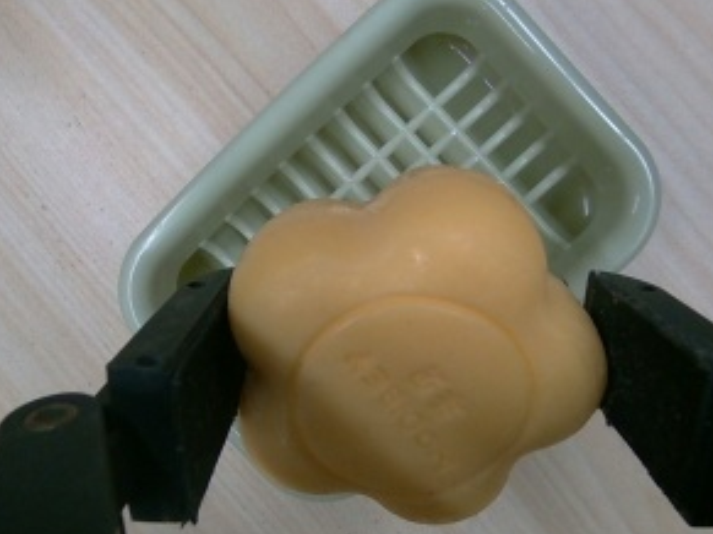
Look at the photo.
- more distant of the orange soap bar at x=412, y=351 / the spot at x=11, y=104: spot at x=11, y=104
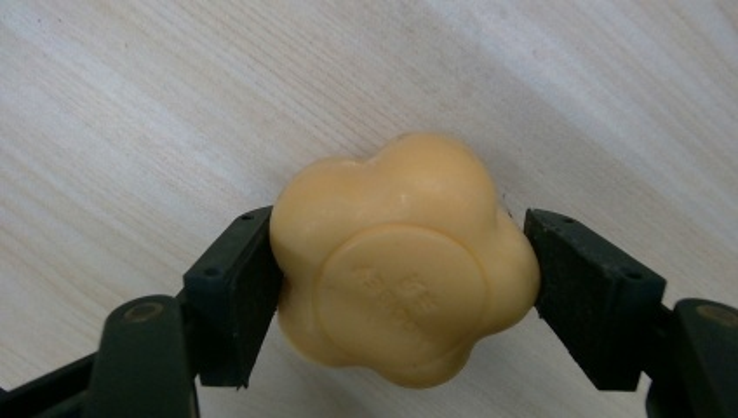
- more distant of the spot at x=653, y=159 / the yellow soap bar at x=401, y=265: spot at x=653, y=159
